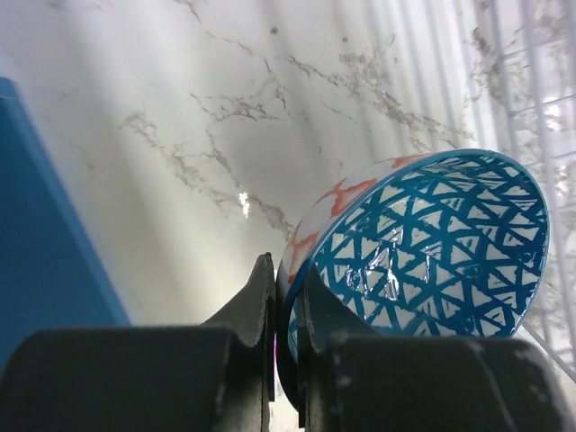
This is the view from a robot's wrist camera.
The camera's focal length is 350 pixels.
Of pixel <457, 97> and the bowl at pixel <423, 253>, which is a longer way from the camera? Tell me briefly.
I'd go with pixel <457, 97>.

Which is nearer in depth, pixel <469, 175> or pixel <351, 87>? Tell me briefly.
Looks like pixel <469, 175>.

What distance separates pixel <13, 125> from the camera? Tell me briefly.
Looks like 18.8 cm.

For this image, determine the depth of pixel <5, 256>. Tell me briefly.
It's roughly 20.5 cm from the lens.

